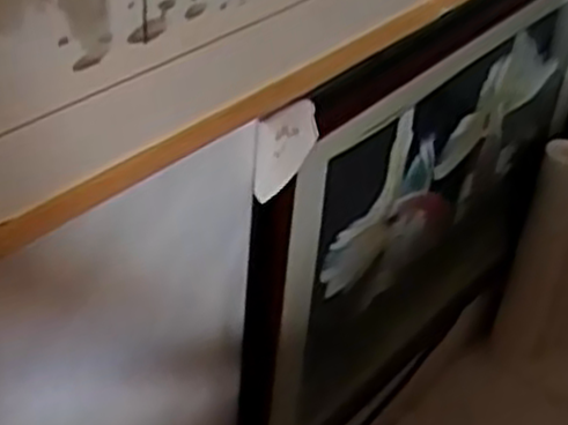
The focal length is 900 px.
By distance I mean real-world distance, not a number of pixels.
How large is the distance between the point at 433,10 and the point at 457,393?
3.927ft

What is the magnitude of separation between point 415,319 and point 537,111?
0.422 metres

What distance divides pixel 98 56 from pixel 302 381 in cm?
73.8

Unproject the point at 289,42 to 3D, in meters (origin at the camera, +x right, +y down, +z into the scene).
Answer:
(0.005, -0.160, 0.845)

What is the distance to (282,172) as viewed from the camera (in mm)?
935

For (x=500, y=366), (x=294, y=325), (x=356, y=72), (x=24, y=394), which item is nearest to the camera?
(x=24, y=394)

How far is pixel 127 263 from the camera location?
80.9 cm

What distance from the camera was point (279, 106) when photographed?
0.895 metres

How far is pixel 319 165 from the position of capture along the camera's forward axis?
100.4cm

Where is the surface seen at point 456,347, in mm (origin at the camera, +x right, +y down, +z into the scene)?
(357, 280, 1906)

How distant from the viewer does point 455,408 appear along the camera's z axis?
6.791 feet

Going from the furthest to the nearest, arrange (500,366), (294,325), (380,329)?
(500,366)
(380,329)
(294,325)

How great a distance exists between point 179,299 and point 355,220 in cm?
34.5

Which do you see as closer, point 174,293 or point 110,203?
point 110,203

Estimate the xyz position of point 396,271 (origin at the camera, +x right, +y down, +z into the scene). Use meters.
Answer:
(0.169, 0.090, 1.384)

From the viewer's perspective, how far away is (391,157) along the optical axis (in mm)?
1186

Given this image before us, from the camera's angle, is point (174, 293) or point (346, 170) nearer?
point (174, 293)

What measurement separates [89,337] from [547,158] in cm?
112.2

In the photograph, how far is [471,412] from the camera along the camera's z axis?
209.6 centimetres

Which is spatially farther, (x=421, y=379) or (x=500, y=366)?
(x=500, y=366)

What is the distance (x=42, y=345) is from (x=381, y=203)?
0.578m

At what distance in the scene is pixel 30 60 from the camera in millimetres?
599

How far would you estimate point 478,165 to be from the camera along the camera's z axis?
1471 millimetres
